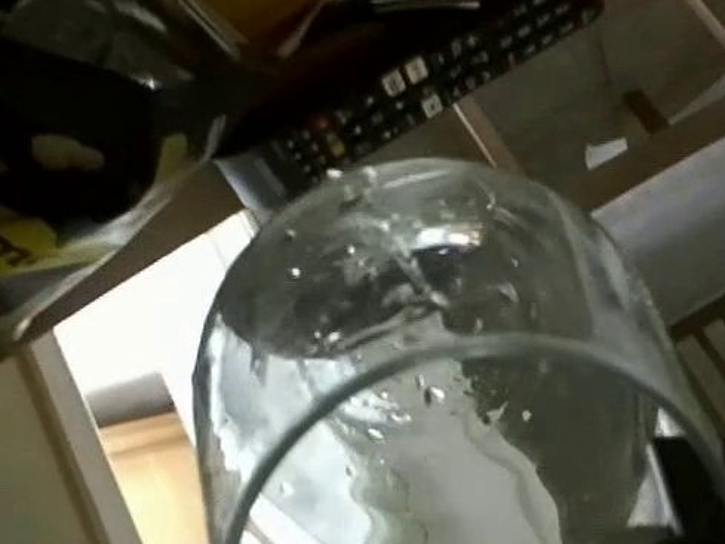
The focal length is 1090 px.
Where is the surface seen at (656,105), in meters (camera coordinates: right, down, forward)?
(0.530, -0.301, 1.943)

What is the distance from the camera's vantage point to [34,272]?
36.0 cm

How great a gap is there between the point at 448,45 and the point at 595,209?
103.7 cm

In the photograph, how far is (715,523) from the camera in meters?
0.130

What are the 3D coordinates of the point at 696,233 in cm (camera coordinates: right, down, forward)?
(48.5, -5.8, 154.7)

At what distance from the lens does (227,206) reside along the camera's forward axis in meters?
0.465

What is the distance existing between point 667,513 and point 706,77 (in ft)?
6.200

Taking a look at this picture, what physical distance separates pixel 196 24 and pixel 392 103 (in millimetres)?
109

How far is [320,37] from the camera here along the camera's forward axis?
1.377 feet

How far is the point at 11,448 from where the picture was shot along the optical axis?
504 mm

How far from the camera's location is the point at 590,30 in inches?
69.41

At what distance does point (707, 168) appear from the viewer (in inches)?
56.34

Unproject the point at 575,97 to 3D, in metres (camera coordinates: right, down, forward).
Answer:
(0.372, -0.303, 1.888)

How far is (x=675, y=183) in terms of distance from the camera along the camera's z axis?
1432mm

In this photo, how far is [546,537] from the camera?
182 mm

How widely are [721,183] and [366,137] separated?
1146 mm
